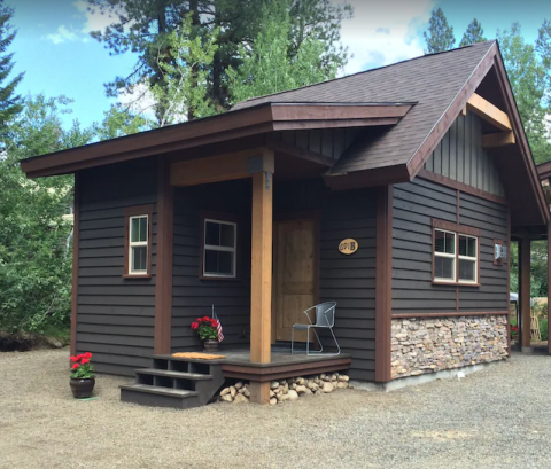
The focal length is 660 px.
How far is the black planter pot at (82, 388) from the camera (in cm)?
782.8
